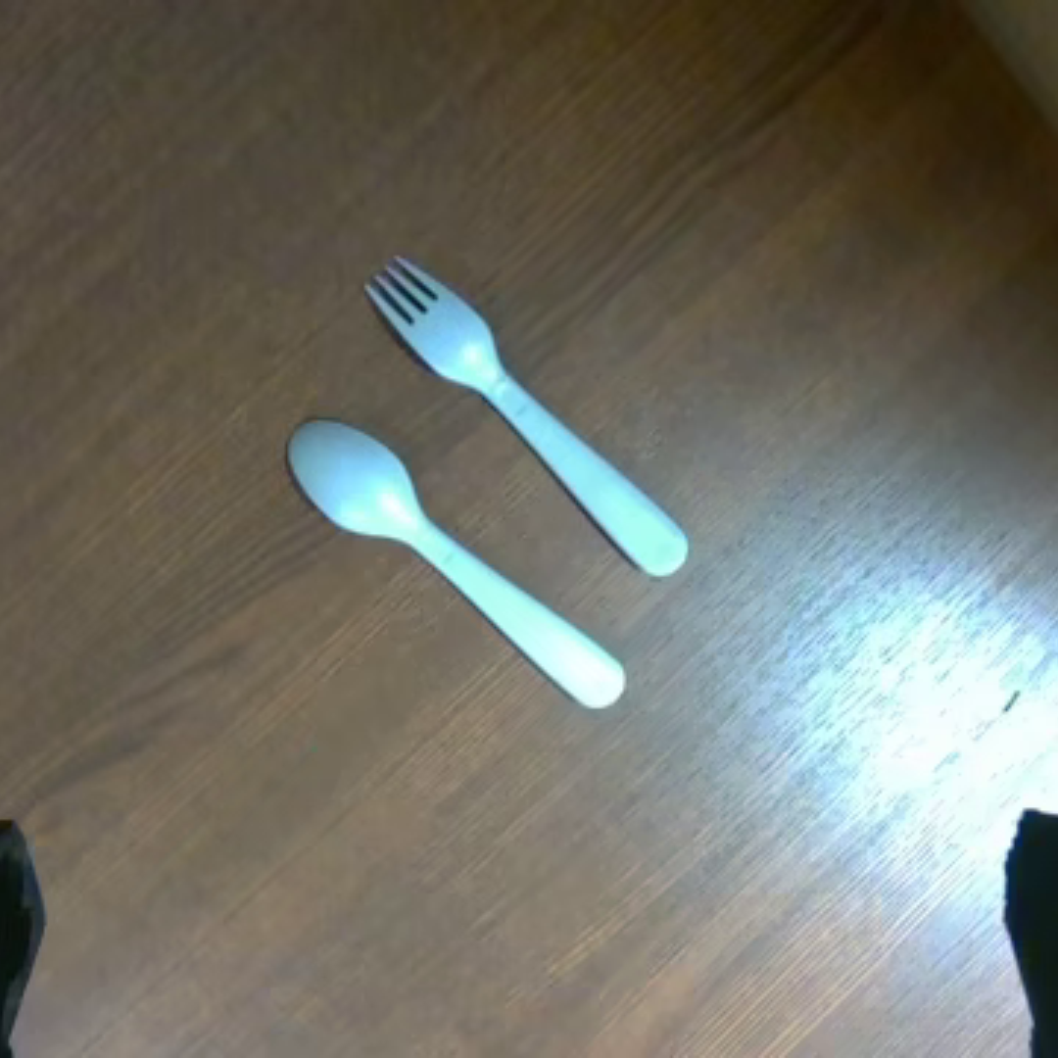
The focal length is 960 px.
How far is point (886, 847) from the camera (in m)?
0.403
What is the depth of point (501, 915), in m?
0.386
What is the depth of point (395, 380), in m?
0.360
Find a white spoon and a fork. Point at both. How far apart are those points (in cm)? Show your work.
White spoon: at (351, 474), depth: about 35.3 cm
Fork: at (430, 318), depth: about 35.1 cm
Difference in the image plane: about 6.4 cm
Depth difference = 35.3 - 35.1 = 0.2 cm
Distance = sqrt(difference in the image plane^2 + depth difference^2) = sqrt(6.4^2 + 0.2^2) = 6.4 cm
